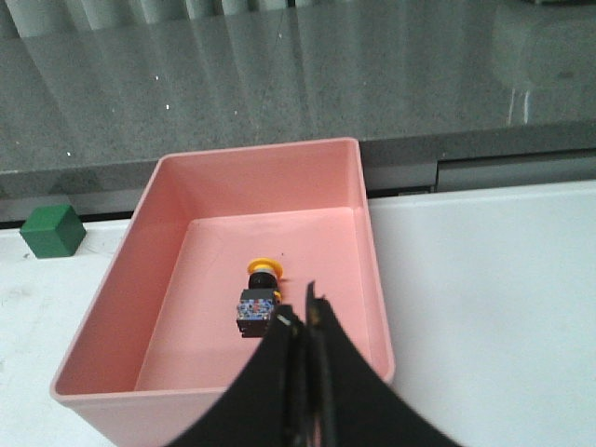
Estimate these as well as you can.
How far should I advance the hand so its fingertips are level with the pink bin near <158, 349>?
Something like 11.2 in.
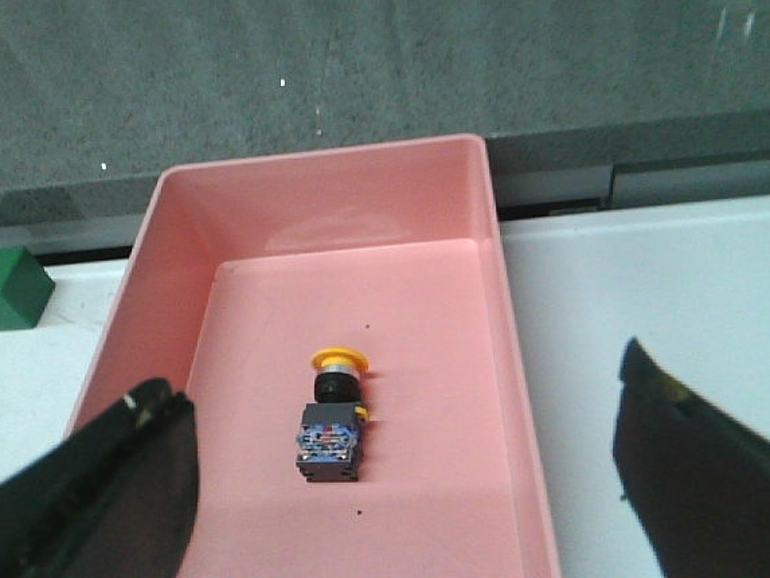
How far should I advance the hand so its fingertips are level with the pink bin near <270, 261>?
Something like 16.1 in.
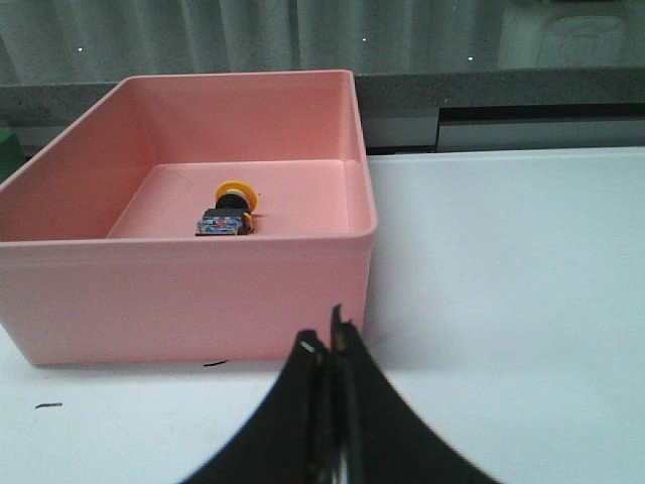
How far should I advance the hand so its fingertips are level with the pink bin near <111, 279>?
Something like 6.1 in.
